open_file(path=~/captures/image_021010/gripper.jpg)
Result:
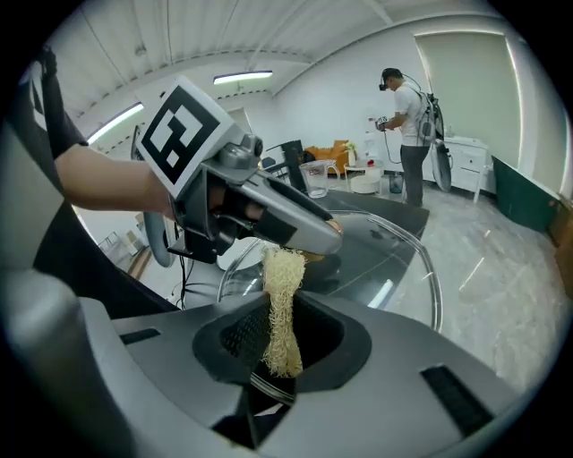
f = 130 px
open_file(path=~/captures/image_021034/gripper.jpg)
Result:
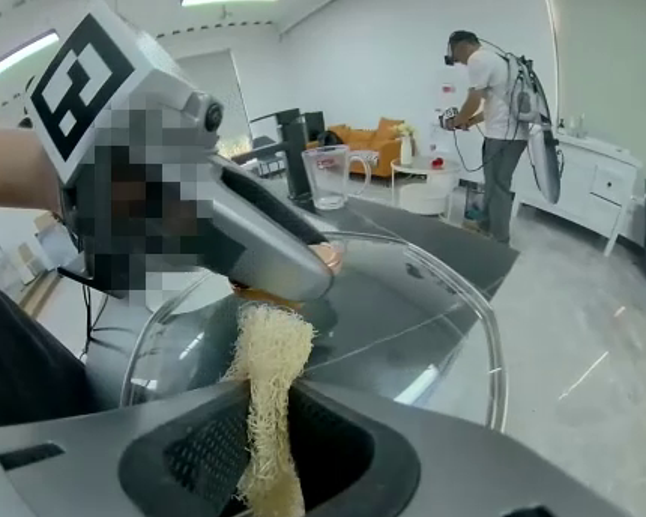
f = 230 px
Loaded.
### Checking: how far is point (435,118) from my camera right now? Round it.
Approx. 2.25 m

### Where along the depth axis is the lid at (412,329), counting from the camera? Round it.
Approx. 0.17 m

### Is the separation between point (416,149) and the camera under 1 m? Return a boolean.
False

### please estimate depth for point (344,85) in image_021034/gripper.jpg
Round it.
Approx. 3.10 m

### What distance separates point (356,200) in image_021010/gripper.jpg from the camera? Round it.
Approx. 0.32 m

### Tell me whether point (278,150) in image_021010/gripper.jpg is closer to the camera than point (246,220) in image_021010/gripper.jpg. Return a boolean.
False

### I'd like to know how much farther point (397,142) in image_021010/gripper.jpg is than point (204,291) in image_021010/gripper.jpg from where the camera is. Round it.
Approx. 1.59 m

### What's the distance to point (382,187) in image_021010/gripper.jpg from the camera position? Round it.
Approx. 1.92 m

